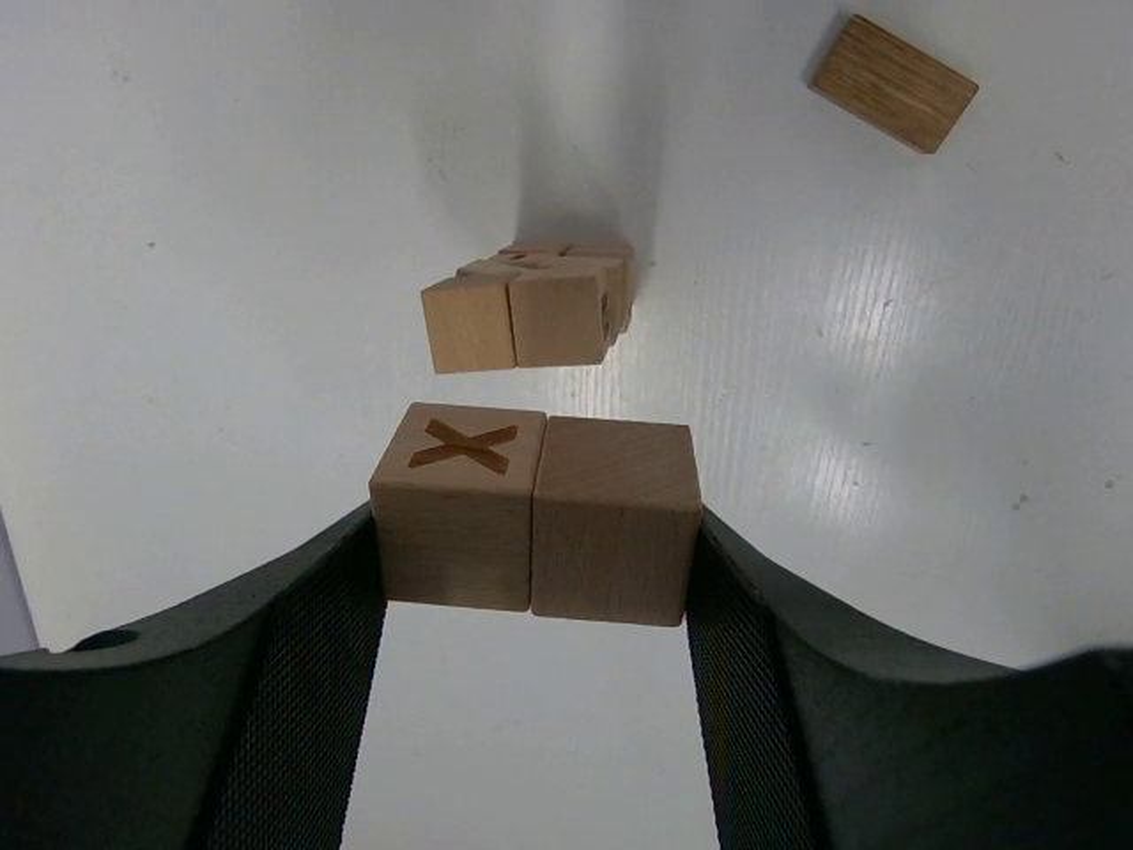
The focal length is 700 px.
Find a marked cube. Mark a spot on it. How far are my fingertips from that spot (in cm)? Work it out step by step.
Where the fingertips would meet: pixel (536, 512), depth ≈ 14.9 cm
Marked cube: pixel (454, 477), depth ≈ 12.7 cm
Forward = object depth - fingertip depth = 12.7 - 14.9 = -2.2 cm
Right of the fingertips ≈ -1.4 cm
Down from the fingertips ≈ -0.9 cm
Straight-line distance = √(forward² + right² + down²) = √((-2.2)² + (-1.4)² + (-0.9)²) = 2.8 cm
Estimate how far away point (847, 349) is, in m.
0.336
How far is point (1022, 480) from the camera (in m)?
0.346
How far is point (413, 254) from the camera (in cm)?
35.3
